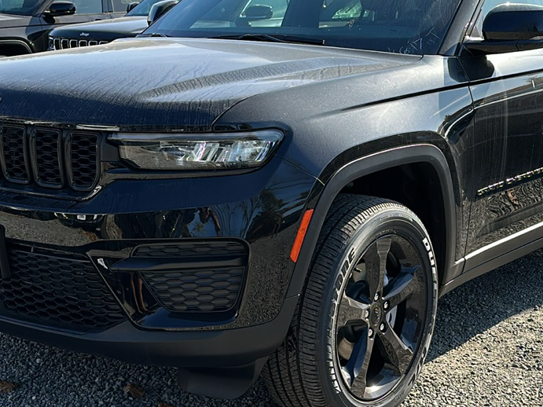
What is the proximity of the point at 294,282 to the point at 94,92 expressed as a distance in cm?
86

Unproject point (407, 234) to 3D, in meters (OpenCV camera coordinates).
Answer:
(0.48, 0.11, 3.28)

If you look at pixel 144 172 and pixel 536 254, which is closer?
pixel 144 172

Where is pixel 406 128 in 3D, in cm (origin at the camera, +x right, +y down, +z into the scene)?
(47, -26, 324)

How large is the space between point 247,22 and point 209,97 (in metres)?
1.42

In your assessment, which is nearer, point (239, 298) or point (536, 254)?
point (239, 298)

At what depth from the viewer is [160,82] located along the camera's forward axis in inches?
118

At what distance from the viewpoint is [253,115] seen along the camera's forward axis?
280 cm

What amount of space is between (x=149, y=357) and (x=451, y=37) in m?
1.75

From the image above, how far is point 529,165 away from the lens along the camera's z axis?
13.2 ft

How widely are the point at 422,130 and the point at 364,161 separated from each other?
0.36 m

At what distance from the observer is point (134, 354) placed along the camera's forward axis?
2.87 metres

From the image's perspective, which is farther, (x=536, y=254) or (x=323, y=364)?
(x=536, y=254)

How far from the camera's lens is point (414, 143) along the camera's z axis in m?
3.28

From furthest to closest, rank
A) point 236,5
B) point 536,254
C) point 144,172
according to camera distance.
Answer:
point 536,254
point 236,5
point 144,172

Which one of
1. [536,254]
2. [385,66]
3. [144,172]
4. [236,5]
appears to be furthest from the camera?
[536,254]

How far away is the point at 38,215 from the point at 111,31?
7084 mm

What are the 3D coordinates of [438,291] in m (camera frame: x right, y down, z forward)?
(0.64, 0.34, 3.58)

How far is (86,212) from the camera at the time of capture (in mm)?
2810

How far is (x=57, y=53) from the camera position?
3.73m

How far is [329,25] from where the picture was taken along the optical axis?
3.93m

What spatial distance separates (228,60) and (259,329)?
40.5 inches

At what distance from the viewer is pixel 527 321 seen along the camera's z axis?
451 centimetres
